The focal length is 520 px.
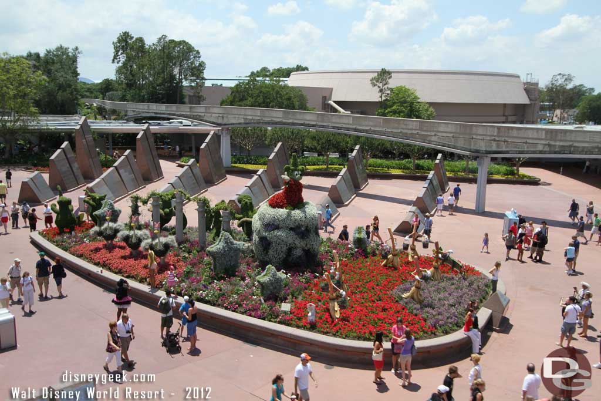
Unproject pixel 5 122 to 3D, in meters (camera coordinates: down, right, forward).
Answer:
(-5.95, -22.48, 39.38)

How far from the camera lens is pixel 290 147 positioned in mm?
45469

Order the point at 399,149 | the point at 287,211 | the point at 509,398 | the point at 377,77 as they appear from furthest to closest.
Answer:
the point at 377,77 → the point at 399,149 → the point at 287,211 → the point at 509,398

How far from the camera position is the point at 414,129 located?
31.2m

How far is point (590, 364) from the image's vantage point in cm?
1182

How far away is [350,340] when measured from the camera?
1217cm

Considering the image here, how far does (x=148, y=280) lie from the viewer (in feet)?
52.0

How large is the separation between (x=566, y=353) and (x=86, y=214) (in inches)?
756

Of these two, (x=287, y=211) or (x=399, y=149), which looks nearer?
(x=287, y=211)

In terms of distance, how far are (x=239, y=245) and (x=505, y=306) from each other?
25.4 feet

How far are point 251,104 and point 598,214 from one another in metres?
38.4

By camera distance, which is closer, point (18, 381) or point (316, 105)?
point (18, 381)

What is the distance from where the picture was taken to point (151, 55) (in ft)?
217

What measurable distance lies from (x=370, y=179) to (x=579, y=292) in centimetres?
2508

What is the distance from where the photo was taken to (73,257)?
1808 cm

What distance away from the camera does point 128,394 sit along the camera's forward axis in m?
10.1

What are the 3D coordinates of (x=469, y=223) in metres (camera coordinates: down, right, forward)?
(1.17, 8.39, 25.67)

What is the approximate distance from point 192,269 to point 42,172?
82.5 ft

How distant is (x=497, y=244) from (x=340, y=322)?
1204cm

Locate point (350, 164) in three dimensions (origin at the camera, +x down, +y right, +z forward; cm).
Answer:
(-230, 313, 3259)

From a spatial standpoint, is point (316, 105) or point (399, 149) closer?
point (399, 149)

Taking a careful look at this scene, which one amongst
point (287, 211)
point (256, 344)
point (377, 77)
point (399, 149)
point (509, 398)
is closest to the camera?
point (509, 398)

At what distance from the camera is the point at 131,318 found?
543 inches
